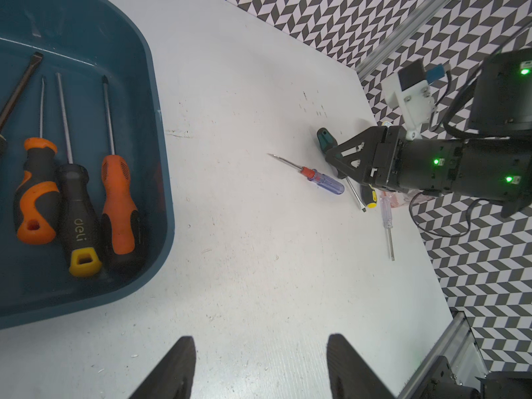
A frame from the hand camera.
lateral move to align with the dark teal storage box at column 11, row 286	left 17 centimeters
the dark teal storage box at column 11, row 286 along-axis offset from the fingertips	6 centimeters
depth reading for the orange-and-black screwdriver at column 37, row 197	16 centimeters
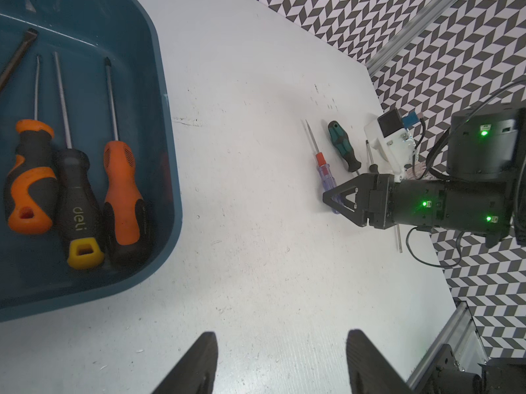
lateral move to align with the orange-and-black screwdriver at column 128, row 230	left 11 centimeters
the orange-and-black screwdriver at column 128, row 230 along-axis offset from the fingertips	8 centimeters
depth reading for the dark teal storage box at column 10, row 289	15 centimeters
